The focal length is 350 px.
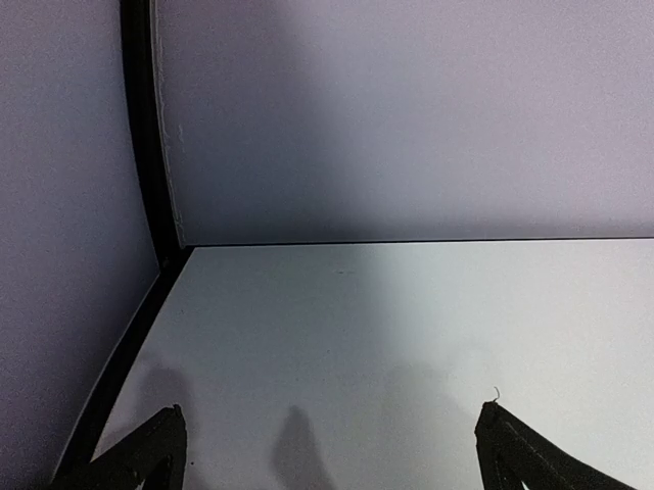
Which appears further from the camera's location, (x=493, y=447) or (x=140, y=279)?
(x=140, y=279)

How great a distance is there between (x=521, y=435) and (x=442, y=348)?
237 millimetres

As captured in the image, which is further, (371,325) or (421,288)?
(421,288)

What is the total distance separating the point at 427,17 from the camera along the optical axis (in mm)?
369

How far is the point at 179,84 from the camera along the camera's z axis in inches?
16.10

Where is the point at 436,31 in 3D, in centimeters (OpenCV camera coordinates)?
(15.1, -27.8, 37.7)

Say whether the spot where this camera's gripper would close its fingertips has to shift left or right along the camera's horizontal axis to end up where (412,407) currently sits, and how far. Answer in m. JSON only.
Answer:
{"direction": "right", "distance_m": 0.067}

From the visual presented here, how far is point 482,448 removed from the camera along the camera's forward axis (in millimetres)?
87

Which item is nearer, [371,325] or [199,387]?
[199,387]

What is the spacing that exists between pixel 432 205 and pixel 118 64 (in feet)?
1.547

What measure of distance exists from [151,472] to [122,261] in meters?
0.366

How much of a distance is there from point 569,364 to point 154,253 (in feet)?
1.732

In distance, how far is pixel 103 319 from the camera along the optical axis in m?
0.330

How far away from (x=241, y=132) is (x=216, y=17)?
0.528 ft

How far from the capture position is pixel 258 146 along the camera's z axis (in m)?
0.453

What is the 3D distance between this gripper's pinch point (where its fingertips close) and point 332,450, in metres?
0.146

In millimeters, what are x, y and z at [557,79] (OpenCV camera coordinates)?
(351, -247, 394)

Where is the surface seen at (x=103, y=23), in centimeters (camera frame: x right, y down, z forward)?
(-25.2, -26.0, 29.7)

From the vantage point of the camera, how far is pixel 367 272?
16.28 inches

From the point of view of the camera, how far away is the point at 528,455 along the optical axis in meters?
0.063

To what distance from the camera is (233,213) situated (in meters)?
0.498

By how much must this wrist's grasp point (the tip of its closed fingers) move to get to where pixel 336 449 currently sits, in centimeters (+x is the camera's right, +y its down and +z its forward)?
(0.9, 8.5, 12.0)

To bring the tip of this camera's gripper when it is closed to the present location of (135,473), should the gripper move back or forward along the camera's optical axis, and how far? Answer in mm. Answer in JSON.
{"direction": "back", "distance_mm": 28}

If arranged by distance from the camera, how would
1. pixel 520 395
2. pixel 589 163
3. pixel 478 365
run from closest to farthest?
pixel 520 395, pixel 478 365, pixel 589 163

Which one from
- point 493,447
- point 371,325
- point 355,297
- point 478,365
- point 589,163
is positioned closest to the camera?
point 493,447

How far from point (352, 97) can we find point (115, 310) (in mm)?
390

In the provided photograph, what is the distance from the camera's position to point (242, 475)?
193mm
